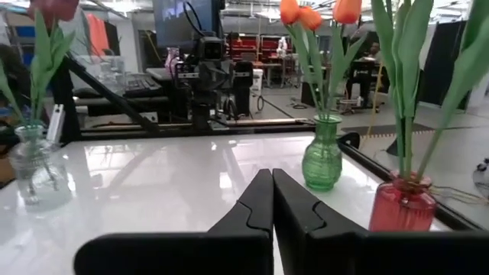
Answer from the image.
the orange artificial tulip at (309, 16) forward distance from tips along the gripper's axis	36.2 centimeters
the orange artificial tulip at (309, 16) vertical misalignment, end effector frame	up by 10.3 centimeters
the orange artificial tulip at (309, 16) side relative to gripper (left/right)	right
